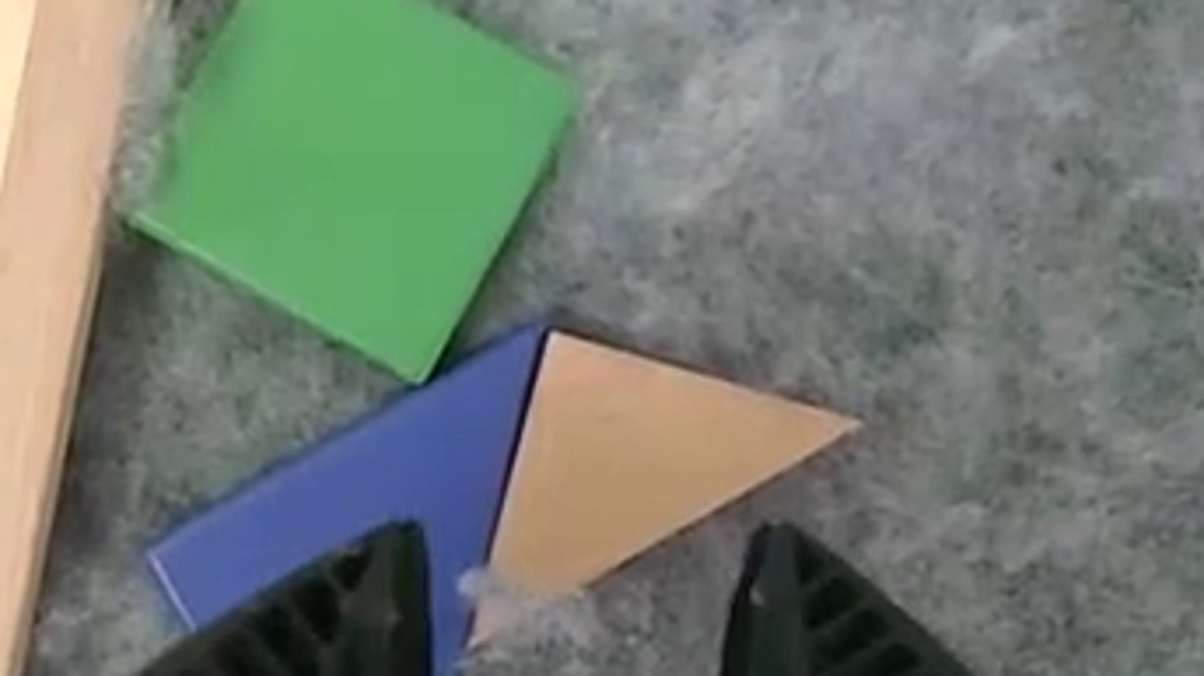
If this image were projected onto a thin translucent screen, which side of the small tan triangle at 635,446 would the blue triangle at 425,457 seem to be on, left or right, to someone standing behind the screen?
Right.

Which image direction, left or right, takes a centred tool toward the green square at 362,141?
Left.

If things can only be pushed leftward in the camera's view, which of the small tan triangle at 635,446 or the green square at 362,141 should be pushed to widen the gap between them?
The green square.

